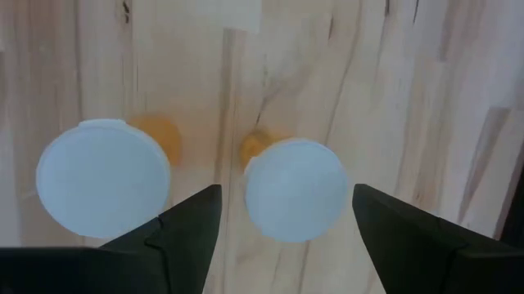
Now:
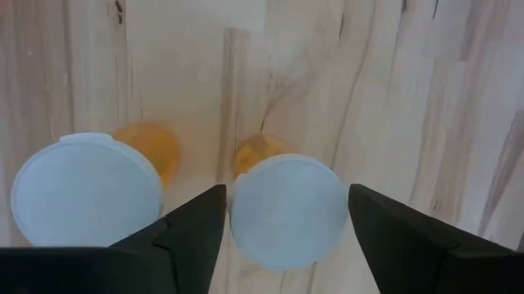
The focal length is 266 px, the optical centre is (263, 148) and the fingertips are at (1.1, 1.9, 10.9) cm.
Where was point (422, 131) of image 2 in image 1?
[405, 127]
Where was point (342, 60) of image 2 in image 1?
[331, 60]
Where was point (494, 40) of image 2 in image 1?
[469, 42]
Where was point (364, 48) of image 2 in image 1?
[351, 49]
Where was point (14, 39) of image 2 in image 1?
[26, 37]
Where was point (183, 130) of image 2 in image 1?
[185, 124]
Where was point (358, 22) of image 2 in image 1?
[345, 25]
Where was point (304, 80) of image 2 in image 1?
[296, 78]
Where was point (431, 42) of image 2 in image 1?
[412, 45]
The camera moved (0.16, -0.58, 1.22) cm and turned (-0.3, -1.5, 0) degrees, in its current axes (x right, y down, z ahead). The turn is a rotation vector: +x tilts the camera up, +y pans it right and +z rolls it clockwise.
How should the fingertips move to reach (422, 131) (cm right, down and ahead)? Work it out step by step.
Match in image 1: (405, 127)
Lens distortion: small
Without the rotation = (405, 127) rotated by (0.3, 1.5, 0) degrees = (414, 125)
Shift in x = 414 - 422 = -8 px, too small to triangulate
Depth by eye ≈ 17.3 cm
Right of the camera = (x - centre x) × depth / focal length = (422 - 263) × 17.3 / 266 = 10.3 cm
Down from the camera = (y - centre y) × depth / focal length = (131 - 148) × 17.3 / 266 = -1.1 cm
Offset = (right, down, depth) - fingertips = (10.3, -1.1, 17.3) - (1.1, 1.9, 10.9) = (9.2, -3.0, 6.4) cm
Between the fingers? no
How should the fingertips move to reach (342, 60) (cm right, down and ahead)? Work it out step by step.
Match in image 1: (331, 60)
Lens distortion: small
Without the rotation = (331, 60) rotated by (0.3, 1.5, 0) degrees = (339, 58)
Shift in x = 339 - 342 = -3 px, too small to triangulate
Depth by eye ≈ 15.5 cm
Right of the camera = (x - centre x) × depth / focal length = (342 - 263) × 15.5 / 266 = 4.6 cm
Down from the camera = (y - centre y) × depth / focal length = (60 - 148) × 15.5 / 266 = -5.1 cm
Offset = (right, down, depth) - fingertips = (4.6, -5.1, 15.5) - (1.1, 1.9, 10.9) = (3.5, -7.0, 4.6) cm
Between the fingers? no
